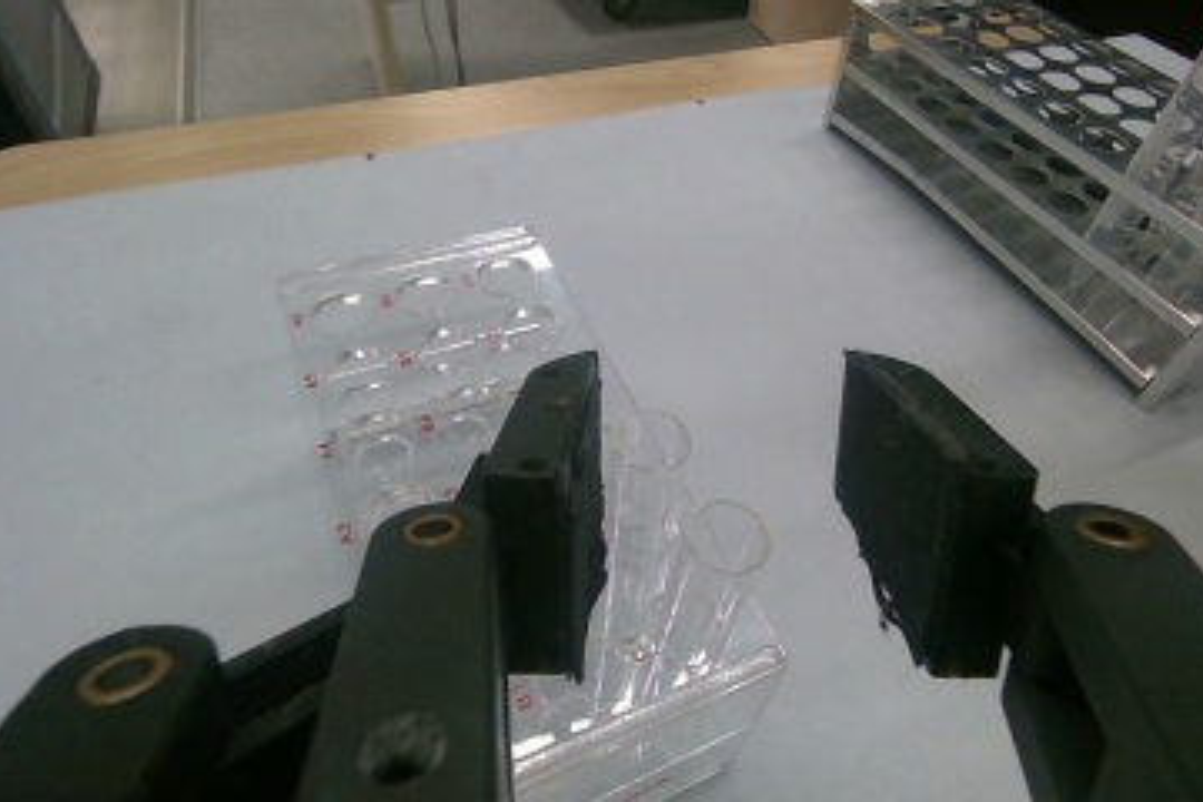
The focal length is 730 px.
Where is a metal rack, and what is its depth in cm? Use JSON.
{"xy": [1004, 108], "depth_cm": 32.2}
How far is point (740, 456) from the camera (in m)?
0.267
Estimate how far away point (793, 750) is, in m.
0.200
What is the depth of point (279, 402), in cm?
26.9
